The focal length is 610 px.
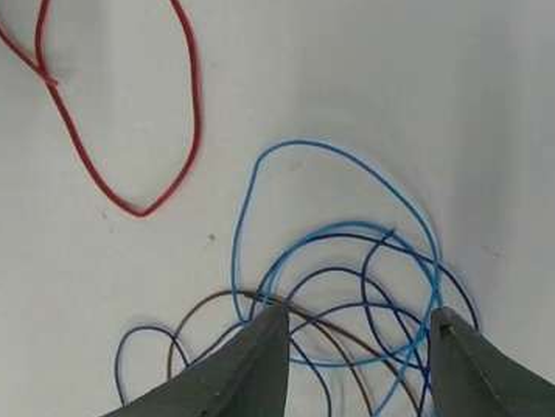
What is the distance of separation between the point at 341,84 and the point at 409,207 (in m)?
0.066

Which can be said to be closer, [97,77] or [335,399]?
[335,399]

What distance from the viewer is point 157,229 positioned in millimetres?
339

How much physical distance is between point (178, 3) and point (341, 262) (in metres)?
0.154

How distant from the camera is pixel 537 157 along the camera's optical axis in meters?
0.245

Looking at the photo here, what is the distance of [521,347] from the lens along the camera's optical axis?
253mm

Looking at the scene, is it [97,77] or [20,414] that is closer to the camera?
[97,77]

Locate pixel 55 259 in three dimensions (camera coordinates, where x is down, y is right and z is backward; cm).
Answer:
(3.0, -12.9, -37.5)

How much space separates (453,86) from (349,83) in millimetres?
49

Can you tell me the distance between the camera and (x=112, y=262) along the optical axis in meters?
0.355

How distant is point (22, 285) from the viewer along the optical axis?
15.31 inches

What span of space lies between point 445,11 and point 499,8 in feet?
0.076

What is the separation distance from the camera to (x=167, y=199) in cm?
33.4

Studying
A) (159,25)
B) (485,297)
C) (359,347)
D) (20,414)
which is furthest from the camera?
(20,414)

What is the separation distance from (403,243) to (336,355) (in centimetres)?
6.6

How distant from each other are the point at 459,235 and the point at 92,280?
0.699 ft

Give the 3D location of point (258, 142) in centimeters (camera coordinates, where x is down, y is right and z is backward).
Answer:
(-3.2, -0.8, -30.6)

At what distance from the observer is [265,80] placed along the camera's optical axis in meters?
0.302

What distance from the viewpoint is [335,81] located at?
28.6 centimetres

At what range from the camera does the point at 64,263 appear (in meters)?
0.372

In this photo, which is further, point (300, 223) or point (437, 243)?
point (300, 223)

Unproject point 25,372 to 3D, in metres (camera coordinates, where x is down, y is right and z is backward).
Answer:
(0.103, -0.155, -0.394)

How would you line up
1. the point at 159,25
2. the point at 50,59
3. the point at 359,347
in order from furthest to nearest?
the point at 50,59, the point at 159,25, the point at 359,347
